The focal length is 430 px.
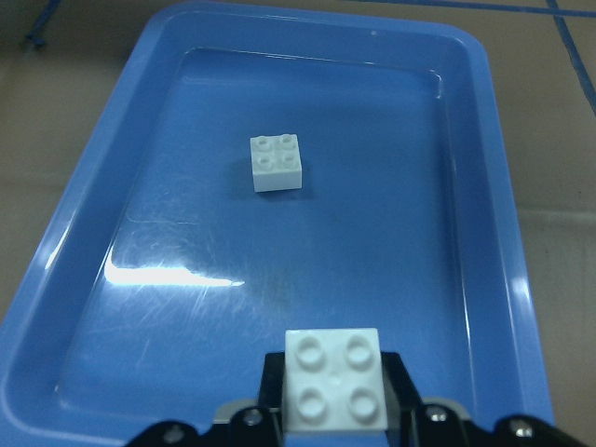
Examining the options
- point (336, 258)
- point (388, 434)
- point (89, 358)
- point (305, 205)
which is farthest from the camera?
point (305, 205)

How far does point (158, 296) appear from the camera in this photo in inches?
9.96

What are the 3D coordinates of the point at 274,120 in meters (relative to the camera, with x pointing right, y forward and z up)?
(-0.023, 0.332, 0.077)

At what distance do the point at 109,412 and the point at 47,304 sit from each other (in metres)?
0.064

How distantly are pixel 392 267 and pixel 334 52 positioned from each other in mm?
200

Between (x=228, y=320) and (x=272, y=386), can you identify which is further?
(x=228, y=320)

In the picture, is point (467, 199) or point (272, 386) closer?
point (272, 386)

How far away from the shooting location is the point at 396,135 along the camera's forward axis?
1.075ft

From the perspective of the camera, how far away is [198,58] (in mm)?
369

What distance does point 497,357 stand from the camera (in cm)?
22.0

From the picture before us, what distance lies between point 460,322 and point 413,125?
15.8cm

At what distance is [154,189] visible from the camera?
0.968 feet

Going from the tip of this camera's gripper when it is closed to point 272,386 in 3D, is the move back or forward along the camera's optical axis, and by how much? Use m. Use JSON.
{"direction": "back", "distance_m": 0.033}

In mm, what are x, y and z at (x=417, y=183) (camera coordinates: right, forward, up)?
(80, 303, 26)

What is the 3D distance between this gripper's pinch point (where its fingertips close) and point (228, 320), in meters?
0.102

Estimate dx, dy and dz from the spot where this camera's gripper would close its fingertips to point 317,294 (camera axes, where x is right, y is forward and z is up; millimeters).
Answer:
(-3, 97, 16)

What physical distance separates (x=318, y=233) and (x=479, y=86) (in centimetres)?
16.1

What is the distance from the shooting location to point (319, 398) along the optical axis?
134mm

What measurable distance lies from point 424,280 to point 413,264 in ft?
0.040

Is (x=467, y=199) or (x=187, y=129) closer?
(x=467, y=199)

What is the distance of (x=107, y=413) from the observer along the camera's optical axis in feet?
0.700

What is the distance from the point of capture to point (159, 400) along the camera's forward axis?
0.726 ft

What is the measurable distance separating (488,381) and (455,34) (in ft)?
0.870

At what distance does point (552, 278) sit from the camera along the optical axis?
268 mm

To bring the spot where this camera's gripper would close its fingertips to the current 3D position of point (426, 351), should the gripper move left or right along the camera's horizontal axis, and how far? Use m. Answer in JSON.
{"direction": "right", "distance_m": 0.058}

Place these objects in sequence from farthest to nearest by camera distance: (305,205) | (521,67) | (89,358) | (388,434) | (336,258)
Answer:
(521,67)
(305,205)
(336,258)
(89,358)
(388,434)

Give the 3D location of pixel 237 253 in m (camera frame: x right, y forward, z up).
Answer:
(-0.041, 0.270, -0.021)
